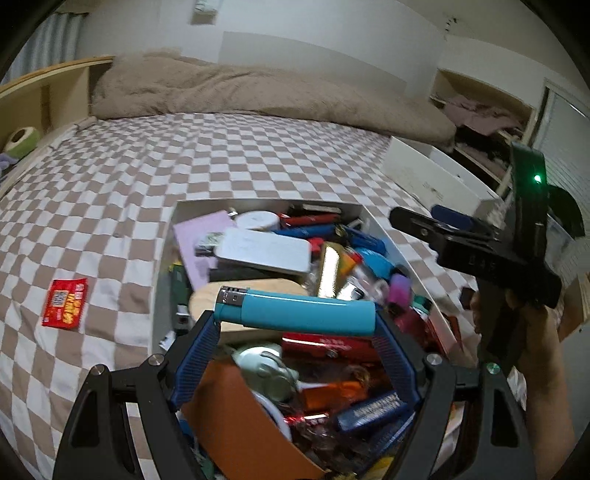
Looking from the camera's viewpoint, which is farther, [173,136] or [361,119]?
[361,119]

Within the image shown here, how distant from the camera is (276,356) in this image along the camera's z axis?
5.51 inches

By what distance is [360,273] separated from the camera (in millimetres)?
213

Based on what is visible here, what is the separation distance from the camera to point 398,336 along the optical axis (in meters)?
0.08

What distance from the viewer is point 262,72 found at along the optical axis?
0.74 m

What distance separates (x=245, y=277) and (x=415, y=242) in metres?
0.30

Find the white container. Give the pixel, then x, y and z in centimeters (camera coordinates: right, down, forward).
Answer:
(372, 223), at (10.7, -3.6, 28.6)

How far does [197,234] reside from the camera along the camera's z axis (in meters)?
0.21

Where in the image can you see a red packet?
[65, 303]

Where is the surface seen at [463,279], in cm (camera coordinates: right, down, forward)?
(28.5, 4.7, 29.5)

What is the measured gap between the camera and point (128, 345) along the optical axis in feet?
0.50

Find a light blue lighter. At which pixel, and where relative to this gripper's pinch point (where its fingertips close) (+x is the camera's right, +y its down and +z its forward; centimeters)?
(295, 312), offset (0.2, -0.5, -2.5)

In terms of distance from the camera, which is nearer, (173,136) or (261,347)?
(261,347)

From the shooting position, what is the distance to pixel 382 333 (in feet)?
0.31

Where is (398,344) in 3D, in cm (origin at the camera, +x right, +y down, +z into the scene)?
(4.4, 3.8, 8.0)

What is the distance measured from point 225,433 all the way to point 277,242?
0.508ft

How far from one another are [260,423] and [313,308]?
72 mm

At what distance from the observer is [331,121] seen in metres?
0.84

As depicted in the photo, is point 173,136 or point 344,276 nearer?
point 344,276

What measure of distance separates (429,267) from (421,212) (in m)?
0.20
